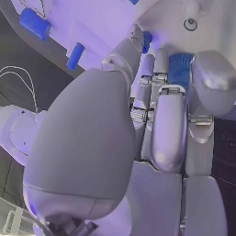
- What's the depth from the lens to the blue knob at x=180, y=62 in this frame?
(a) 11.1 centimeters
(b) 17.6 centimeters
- (a) 11.1 centimeters
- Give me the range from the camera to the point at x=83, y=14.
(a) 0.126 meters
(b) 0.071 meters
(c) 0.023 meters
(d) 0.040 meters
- (a) 0.126 meters
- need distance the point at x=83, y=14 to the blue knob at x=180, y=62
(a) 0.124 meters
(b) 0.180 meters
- (a) 0.124 meters
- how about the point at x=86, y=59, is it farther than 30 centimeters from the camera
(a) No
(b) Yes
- (a) No
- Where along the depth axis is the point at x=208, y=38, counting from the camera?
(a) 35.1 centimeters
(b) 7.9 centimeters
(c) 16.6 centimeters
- (b) 7.9 centimeters
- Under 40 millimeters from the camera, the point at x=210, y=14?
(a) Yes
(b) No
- (b) No
